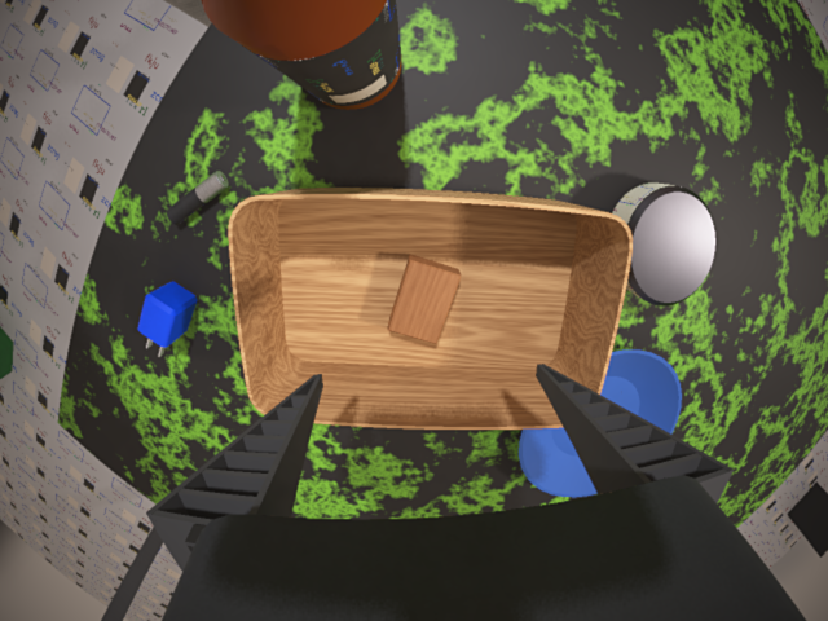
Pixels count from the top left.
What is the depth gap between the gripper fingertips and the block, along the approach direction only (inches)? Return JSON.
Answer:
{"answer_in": 4.2}
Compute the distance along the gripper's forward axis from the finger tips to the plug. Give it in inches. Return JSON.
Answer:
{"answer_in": 3.8}
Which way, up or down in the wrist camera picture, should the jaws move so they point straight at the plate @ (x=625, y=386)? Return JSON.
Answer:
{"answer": "down"}
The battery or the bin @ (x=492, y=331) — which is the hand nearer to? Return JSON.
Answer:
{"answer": "bin"}
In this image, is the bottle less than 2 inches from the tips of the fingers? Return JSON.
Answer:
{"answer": false}
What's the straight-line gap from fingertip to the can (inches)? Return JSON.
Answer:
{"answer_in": 7.5}
